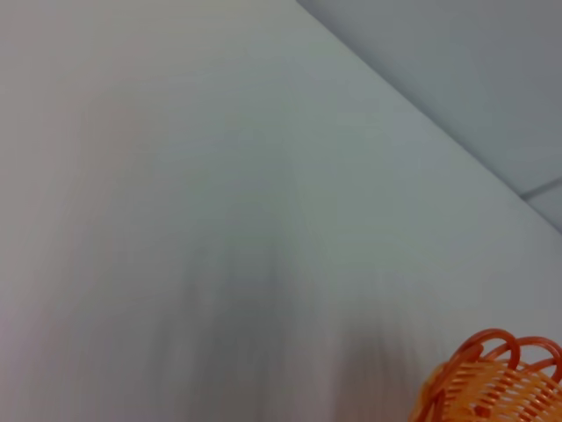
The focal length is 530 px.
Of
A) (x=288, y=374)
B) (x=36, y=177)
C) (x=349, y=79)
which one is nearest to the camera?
(x=36, y=177)

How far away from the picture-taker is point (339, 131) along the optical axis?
1.093 ft

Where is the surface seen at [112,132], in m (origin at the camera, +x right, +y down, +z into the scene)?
(-0.062, -0.031, 0.206)

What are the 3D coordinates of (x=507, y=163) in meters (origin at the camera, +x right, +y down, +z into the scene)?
(0.217, -0.046, 0.502)

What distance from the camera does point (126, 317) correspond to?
177mm

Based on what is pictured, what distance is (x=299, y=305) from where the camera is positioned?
0.24 m

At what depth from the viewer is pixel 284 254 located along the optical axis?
246mm

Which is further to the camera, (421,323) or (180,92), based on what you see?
(421,323)

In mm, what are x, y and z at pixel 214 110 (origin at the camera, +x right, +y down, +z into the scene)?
(-29, -49, 256)

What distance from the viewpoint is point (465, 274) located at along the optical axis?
1.213 feet

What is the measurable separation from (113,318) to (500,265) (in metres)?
0.34

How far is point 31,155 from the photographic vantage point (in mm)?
179

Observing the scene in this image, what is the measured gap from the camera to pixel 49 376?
153 mm

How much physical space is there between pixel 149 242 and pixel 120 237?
0.01 m

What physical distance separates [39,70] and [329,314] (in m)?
0.16

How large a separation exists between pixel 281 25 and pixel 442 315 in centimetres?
20.5

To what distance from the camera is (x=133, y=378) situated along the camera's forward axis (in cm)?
17.0

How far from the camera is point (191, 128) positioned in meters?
0.24

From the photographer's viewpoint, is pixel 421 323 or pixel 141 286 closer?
pixel 141 286

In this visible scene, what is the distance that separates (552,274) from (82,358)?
47.2 centimetres

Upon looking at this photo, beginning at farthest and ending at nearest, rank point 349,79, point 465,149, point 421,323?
point 465,149 > point 349,79 > point 421,323

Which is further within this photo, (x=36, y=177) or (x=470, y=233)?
(x=470, y=233)

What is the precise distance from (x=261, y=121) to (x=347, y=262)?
0.09m
